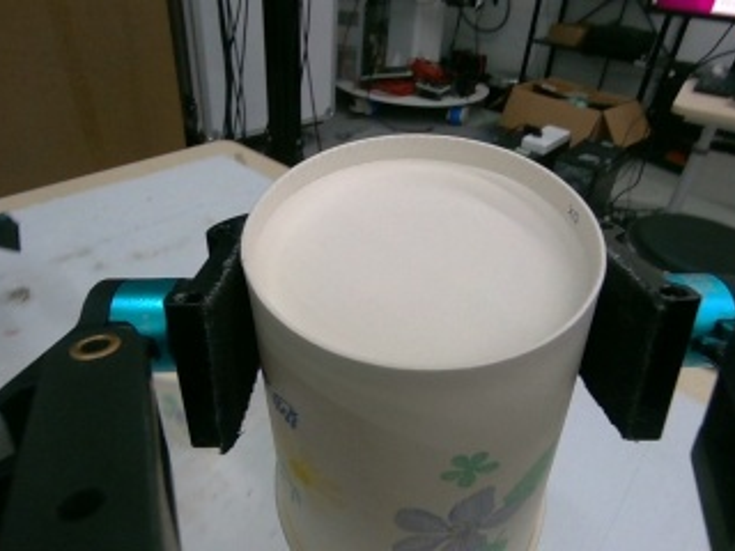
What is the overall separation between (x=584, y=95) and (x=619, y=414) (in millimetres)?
3067

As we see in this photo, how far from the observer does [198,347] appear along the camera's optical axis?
0.077 meters

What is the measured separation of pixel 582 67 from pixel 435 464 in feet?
11.840

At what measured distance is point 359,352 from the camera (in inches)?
2.69

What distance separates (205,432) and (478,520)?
5.0 centimetres

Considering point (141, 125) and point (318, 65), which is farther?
point (318, 65)

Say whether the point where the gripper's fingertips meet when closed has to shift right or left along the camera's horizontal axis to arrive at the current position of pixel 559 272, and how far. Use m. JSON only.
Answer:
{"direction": "right", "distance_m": 0.021}

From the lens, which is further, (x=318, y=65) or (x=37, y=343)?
(x=318, y=65)

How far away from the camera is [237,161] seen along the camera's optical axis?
78.1 centimetres

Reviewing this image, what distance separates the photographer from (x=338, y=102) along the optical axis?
10.112 ft

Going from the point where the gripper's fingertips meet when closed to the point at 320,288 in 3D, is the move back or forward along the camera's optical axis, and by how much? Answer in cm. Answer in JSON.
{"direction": "back", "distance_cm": 3.6}

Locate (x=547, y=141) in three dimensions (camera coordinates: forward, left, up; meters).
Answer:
(1.696, -0.615, 0.458)

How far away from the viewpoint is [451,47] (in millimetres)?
3585

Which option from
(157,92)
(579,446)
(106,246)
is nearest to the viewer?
(579,446)

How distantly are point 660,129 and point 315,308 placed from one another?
10.020 ft

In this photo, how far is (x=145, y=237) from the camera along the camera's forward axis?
563 millimetres

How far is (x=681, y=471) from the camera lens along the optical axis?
0.354m

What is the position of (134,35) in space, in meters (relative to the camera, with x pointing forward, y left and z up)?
(1.806, 0.848, 0.873)

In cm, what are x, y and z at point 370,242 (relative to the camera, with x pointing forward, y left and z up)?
(8.4, -0.1, 0.6)

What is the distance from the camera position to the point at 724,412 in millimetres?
69

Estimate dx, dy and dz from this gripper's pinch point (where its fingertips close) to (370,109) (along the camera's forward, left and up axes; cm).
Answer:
(295.5, -1.2, 103.1)

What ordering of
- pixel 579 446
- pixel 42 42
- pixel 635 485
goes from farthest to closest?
pixel 42 42 → pixel 579 446 → pixel 635 485

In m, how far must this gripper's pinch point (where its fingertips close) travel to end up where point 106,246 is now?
0.520

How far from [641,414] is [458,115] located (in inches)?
124.78

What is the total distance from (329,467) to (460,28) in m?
3.912

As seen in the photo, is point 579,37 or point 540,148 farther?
point 579,37

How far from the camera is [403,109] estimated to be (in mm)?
3174
